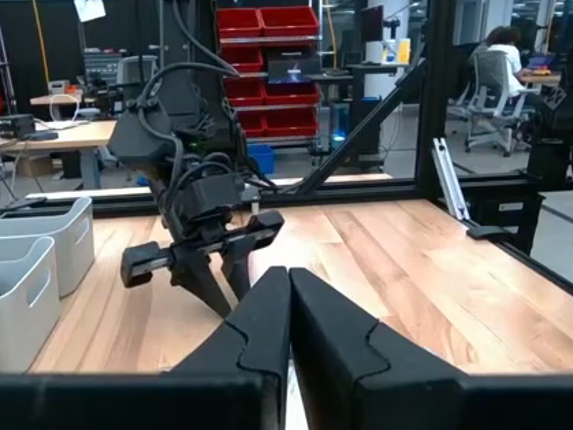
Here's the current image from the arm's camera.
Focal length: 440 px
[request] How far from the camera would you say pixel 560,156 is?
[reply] About 32.3 in
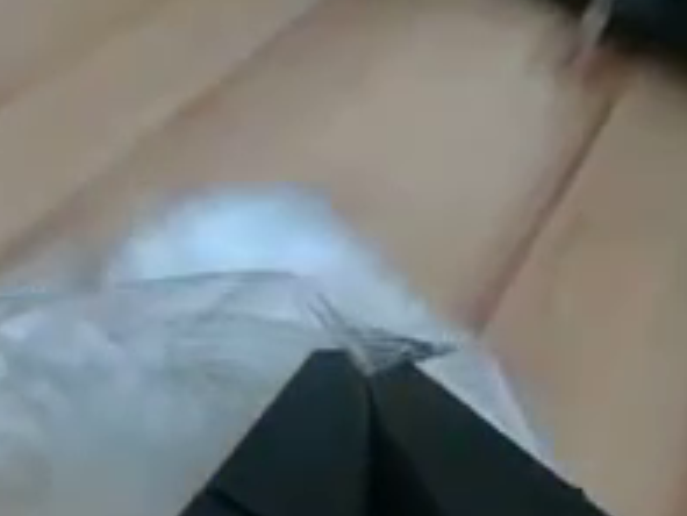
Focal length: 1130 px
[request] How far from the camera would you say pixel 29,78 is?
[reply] About 15.4 in
